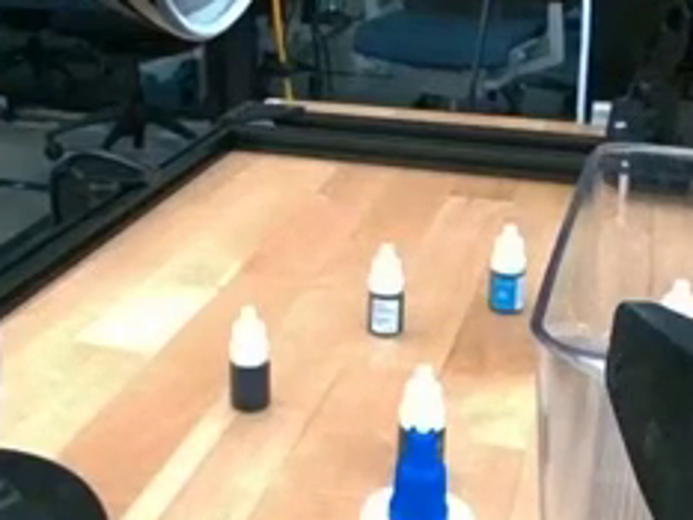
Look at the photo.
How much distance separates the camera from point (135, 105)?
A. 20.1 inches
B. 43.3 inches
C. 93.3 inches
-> C
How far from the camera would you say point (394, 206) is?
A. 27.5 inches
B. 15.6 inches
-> A
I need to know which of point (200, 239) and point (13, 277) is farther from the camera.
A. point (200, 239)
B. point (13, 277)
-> A
